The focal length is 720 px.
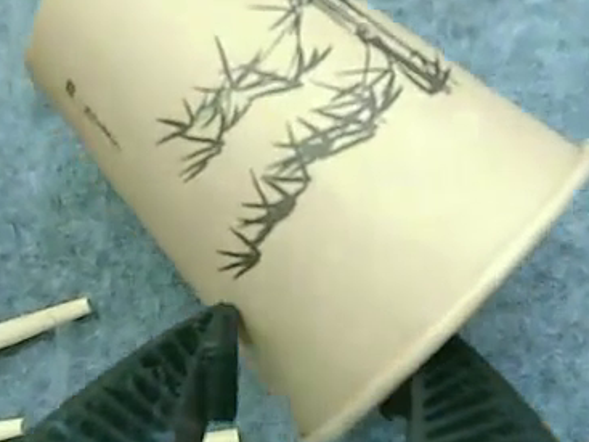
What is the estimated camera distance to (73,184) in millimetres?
172

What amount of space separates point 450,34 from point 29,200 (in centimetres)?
10.8

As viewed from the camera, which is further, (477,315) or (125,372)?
(477,315)

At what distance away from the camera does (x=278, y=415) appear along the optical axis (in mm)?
171

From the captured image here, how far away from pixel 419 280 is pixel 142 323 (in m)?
0.092

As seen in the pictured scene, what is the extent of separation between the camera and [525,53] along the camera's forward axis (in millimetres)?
172

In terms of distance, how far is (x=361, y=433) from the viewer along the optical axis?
0.171 m

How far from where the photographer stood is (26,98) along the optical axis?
0.568 ft

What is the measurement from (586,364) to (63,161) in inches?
5.18

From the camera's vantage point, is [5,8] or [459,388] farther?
[5,8]

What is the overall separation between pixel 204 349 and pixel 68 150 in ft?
0.267

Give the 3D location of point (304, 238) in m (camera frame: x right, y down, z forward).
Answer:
(0.001, 0.003, 0.107)

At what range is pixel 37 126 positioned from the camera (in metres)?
0.173

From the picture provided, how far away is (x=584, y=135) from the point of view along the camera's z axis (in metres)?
0.171

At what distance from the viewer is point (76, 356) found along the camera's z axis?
0.171 meters

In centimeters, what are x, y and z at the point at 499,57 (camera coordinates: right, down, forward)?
(4.9, -3.9, 17.2)

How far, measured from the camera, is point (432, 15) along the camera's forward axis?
0.172 metres

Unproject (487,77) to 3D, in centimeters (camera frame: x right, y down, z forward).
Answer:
(4.6, -3.4, 17.2)

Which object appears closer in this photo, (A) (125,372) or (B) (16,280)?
(A) (125,372)

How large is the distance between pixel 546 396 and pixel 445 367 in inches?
2.84

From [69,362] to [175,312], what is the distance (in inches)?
1.08
